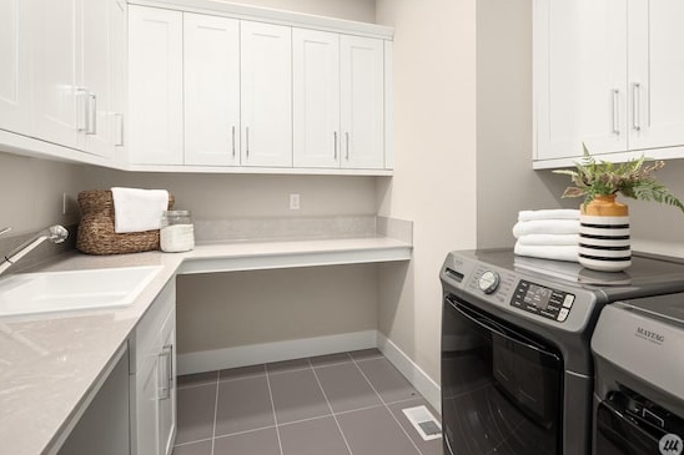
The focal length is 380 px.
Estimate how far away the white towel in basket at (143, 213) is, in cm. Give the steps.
Edges: (113, 208), (168, 208)
Real size ≈ 30.4 cm
Size in the image = 168 - 113 = 55 px
Distance = focal length · real size / size in the image = 380 · 30.4 / 55 = 210.0 cm
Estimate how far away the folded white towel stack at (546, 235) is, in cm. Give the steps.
Edges: (512, 235), (578, 235)
Real size ≈ 23.4 cm
Size in the image = 578 - 512 = 66 px
Distance = focal length · real size / size in the image = 380 · 23.4 / 66 = 134.7 cm
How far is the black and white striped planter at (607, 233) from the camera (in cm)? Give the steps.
Edges: (604, 195), (604, 272)
Real size ≈ 22.7 cm
Size in the image = 272 - 195 = 77 px
Distance = focal length · real size / size in the image = 380 · 22.7 / 77 = 112.0 cm
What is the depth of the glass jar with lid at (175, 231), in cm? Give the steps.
Edges: (177, 210), (177, 252)
Real size ≈ 24.8 cm
Size in the image = 252 - 210 = 42 px
Distance = focal length · real size / size in the image = 380 · 24.8 / 42 = 224.4 cm
